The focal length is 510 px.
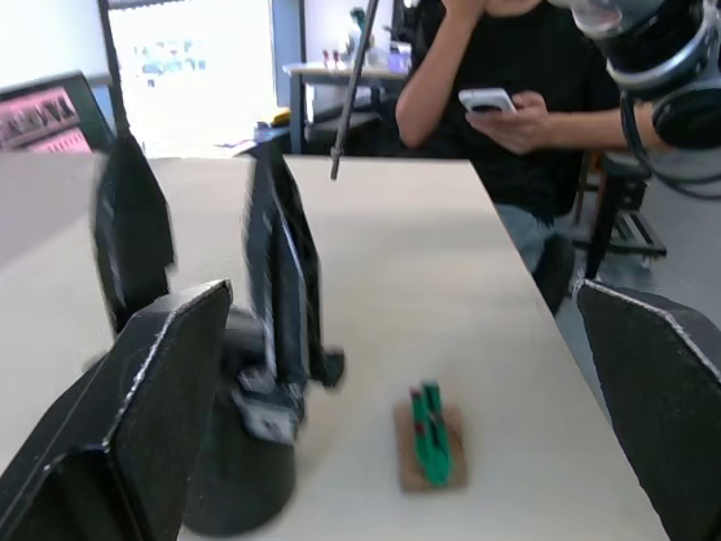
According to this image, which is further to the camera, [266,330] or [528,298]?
[528,298]

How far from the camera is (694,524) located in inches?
2.72

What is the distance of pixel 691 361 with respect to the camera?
69 mm

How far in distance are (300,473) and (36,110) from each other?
79.8cm

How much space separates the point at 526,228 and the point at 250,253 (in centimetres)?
92.1

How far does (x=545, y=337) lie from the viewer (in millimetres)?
305

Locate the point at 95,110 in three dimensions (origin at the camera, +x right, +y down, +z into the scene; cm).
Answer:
(-45.3, -27.4, 87.5)

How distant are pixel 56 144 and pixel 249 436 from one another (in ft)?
2.62

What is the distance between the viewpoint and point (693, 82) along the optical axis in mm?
309

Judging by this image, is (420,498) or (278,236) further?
(420,498)

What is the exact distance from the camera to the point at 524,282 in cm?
36.9

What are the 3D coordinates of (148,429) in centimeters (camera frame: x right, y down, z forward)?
(-2.7, 2.0, 6.6)

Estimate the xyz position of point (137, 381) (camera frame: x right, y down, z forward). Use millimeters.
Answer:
(-28, 14, 65)

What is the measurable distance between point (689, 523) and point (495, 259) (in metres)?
0.34

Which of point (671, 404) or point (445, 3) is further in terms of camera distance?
point (445, 3)

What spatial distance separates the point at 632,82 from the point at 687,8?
4.8 centimetres

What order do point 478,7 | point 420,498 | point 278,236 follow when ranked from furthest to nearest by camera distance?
point 478,7 > point 420,498 > point 278,236

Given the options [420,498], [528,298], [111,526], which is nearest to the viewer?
[111,526]

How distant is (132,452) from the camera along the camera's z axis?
0.204 feet

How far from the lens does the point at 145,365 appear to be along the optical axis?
2.65 inches

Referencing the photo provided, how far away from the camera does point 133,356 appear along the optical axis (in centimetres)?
6.9

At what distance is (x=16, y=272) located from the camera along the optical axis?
0.37 meters
